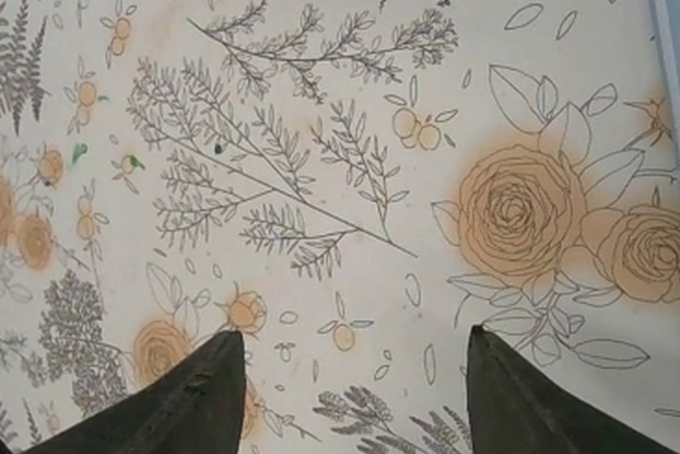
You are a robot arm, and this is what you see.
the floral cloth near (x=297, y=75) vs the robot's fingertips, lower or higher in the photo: higher
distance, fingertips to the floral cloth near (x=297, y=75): 142 millimeters
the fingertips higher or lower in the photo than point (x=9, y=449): higher
